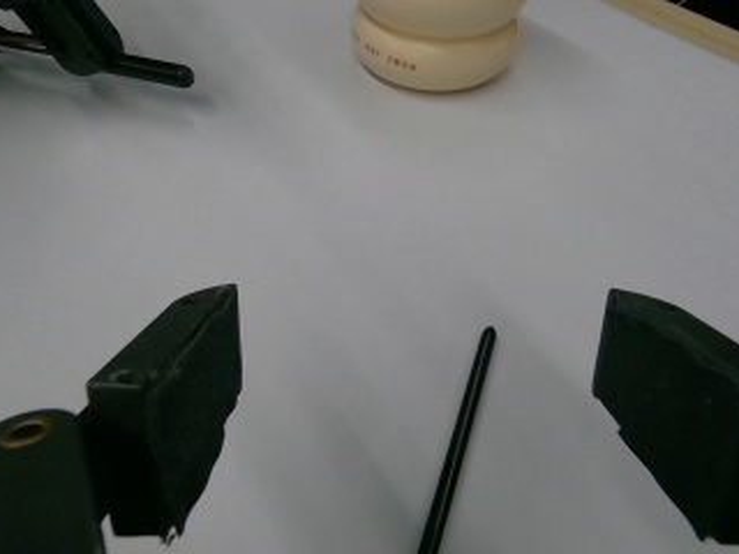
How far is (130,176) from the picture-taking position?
0.253 meters

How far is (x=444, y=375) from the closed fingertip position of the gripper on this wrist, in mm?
81

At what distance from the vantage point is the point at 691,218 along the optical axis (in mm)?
236

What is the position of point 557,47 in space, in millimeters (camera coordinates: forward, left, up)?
(334, -126, 154)

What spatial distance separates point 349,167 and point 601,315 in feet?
0.451

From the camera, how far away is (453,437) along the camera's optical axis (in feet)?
0.555

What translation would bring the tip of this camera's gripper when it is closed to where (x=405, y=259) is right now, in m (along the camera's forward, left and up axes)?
(0.106, -0.007, 0.014)

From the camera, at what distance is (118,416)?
0.065 m

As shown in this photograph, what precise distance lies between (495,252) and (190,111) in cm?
19.1

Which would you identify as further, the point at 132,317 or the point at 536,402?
the point at 132,317

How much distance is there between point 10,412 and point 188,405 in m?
0.147

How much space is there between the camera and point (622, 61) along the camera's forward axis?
325 mm

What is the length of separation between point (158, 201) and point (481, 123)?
0.176 m

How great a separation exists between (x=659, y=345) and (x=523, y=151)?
20.2cm

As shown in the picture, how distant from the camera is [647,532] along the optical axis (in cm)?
15.2

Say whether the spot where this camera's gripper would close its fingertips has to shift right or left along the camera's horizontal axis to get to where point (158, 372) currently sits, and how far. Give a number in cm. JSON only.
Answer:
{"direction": "left", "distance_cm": 3.7}

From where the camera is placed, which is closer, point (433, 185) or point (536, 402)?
point (536, 402)

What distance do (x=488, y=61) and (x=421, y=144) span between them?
0.221 ft

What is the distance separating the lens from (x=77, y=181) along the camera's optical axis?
0.251 m

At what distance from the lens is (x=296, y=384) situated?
0.599 feet

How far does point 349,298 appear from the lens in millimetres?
206

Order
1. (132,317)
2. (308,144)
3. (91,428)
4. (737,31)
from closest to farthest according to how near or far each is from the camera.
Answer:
(91,428), (132,317), (308,144), (737,31)

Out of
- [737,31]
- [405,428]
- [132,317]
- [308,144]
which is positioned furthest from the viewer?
[737,31]

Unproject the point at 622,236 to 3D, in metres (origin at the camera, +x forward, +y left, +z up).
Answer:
(0.228, -0.115, 0.018)

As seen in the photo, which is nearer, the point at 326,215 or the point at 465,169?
the point at 326,215

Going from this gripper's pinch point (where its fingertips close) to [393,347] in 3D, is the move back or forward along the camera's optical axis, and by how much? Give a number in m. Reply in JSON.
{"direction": "forward", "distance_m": 0.079}

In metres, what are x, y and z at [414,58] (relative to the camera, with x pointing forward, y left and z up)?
(0.277, -0.025, 0.121)
